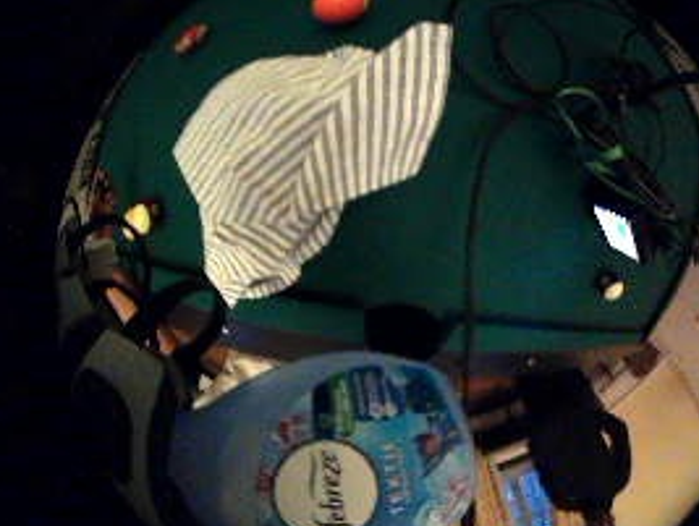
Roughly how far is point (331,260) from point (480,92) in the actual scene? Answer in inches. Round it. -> about 11 in
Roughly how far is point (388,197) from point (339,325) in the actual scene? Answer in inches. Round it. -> about 7 in
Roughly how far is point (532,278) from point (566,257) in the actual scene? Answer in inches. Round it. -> about 3 in
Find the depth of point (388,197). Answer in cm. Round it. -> about 23 cm
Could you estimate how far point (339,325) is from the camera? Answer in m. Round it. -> about 0.31 m
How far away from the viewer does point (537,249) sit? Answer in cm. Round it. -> about 22 cm
